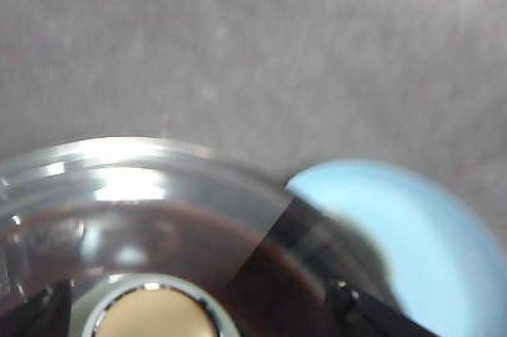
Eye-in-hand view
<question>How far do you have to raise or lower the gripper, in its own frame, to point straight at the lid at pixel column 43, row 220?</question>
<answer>Down 4.2 centimeters.</answer>
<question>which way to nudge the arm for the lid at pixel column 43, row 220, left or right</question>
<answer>Left.</answer>
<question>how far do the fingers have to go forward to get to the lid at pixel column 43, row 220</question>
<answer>14.7 centimeters.</answer>
